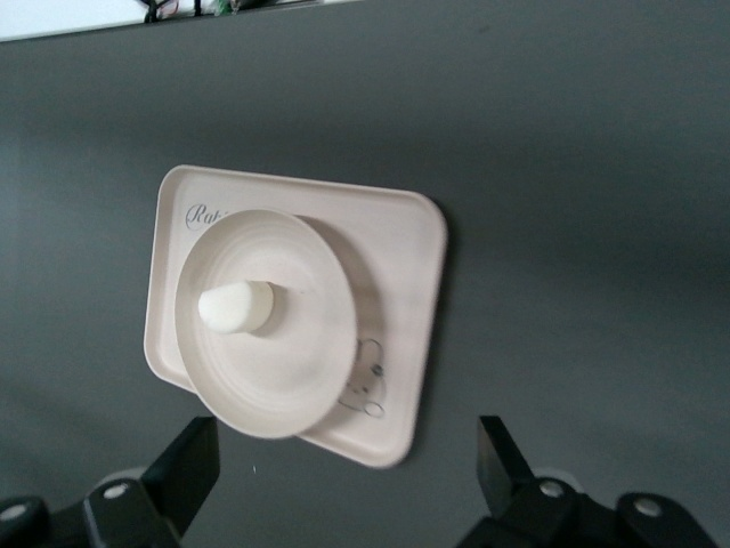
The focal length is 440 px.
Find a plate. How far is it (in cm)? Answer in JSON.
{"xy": [291, 355], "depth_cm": 39.8}
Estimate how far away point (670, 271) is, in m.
0.278
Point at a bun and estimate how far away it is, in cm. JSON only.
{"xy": [236, 309], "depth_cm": 36.8}
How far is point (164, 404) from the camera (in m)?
0.472
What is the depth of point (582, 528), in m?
0.096
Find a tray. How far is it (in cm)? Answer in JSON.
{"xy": [405, 257], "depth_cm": 34.8}
